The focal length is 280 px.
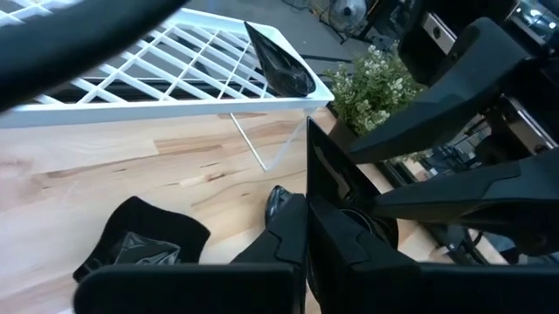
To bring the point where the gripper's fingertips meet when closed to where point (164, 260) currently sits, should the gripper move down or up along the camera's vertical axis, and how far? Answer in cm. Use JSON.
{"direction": "down", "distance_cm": 8.0}

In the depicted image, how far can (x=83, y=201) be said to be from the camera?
28.1 cm

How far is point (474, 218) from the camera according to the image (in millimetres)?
125

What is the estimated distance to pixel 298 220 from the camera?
0.08m

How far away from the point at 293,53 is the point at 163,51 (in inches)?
6.53

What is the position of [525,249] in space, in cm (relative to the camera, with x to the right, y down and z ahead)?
(11.5, 4.2, 13.2)

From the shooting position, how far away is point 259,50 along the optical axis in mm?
297

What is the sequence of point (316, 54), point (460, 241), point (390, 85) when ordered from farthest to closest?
point (316, 54)
point (460, 241)
point (390, 85)

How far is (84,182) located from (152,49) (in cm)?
16.0

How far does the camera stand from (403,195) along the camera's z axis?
11.9 centimetres

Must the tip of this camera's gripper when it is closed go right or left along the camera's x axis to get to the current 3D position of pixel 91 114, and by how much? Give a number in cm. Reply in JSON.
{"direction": "left", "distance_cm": 12.8}

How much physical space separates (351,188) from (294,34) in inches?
133.19

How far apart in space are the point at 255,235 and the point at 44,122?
249 millimetres

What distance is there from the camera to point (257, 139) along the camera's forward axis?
0.47 metres

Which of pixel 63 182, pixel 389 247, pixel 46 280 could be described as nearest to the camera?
pixel 389 247

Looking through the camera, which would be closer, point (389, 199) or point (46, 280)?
point (389, 199)

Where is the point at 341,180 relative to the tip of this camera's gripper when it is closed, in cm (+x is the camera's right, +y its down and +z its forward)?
(1.6, -1.0, 1.2)

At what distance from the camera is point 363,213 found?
123 millimetres

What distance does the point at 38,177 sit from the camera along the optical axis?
27.4cm

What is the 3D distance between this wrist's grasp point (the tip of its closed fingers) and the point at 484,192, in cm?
7.0

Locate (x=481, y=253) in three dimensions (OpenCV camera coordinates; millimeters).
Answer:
(412, 192, 577)

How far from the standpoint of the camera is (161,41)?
0.846 ft

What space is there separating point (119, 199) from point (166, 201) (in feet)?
0.16

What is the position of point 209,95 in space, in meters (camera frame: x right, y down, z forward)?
(-0.062, -0.055, 0.241)

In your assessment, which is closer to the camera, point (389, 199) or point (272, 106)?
point (389, 199)

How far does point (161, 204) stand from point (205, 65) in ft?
0.53

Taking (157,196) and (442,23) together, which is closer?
(442,23)
